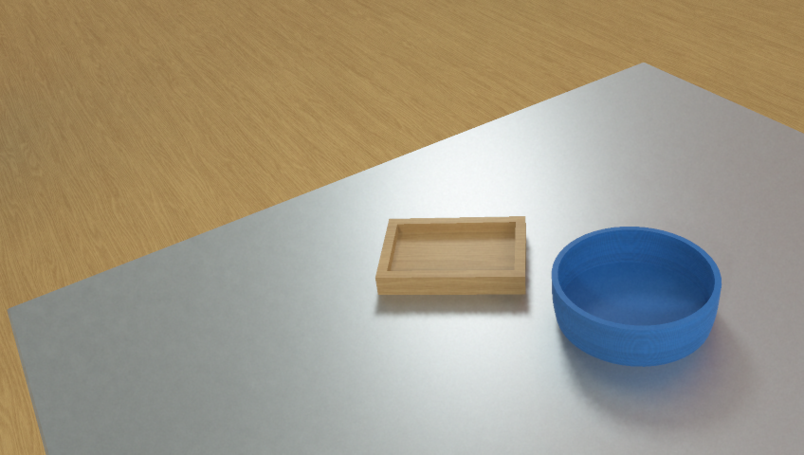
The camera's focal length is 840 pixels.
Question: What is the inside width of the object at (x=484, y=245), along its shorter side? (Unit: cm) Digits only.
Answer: 5.4

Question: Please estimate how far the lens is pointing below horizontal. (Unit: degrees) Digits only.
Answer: 35

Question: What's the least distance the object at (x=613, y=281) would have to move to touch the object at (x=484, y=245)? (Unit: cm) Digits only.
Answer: 1.9

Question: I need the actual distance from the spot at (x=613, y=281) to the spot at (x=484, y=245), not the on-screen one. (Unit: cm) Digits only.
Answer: 9.3

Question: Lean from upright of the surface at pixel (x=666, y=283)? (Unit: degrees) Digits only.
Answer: 90

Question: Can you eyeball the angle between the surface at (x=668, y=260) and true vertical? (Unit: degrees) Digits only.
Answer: 5

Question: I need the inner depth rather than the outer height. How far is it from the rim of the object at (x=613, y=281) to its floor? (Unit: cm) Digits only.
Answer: 2.6

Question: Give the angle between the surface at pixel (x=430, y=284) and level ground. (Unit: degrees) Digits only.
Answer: 90

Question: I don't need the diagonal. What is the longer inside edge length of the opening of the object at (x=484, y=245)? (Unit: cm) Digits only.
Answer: 8.5

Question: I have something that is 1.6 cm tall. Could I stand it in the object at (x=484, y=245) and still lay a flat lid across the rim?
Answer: no

